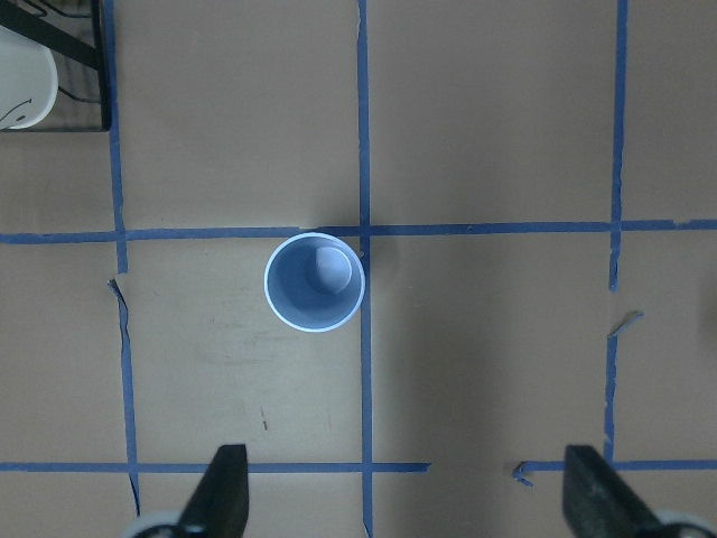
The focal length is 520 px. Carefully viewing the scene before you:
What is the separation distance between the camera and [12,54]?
43.9 cm

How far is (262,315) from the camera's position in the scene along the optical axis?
0.514 m

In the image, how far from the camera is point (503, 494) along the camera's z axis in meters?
0.522

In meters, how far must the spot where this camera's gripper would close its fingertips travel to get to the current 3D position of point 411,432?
0.375

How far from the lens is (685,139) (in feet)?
1.596

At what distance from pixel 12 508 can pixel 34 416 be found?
0.341ft

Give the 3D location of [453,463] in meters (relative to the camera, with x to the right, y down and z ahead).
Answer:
(0.092, 0.193, 0.521)

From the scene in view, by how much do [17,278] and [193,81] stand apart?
0.262m

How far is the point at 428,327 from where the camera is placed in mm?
510

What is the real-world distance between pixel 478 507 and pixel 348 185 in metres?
0.347

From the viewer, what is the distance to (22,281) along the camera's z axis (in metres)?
0.515

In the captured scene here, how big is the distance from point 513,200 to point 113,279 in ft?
1.304

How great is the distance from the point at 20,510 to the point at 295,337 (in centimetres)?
34.3

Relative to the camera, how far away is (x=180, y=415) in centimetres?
52.4

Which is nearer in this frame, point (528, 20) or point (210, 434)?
point (528, 20)

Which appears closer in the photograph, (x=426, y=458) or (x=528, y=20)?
(x=528, y=20)

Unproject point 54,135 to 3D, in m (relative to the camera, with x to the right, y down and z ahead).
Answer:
(-0.297, -0.132, 0.501)

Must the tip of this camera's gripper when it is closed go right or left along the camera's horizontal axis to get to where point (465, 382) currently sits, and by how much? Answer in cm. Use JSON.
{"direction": "right", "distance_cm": 9.0}

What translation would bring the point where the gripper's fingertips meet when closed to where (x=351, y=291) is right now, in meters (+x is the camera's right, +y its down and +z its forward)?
(-0.022, -0.038, 0.322)

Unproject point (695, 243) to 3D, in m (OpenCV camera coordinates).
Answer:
(0.318, -0.026, 0.495)

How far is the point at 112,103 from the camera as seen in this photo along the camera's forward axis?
1.629 feet

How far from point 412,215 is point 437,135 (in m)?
0.079

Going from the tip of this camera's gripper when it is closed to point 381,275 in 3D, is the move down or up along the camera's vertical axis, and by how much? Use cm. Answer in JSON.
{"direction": "up", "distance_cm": 5.4}

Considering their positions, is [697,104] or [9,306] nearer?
[697,104]

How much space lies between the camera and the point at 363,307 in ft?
1.674
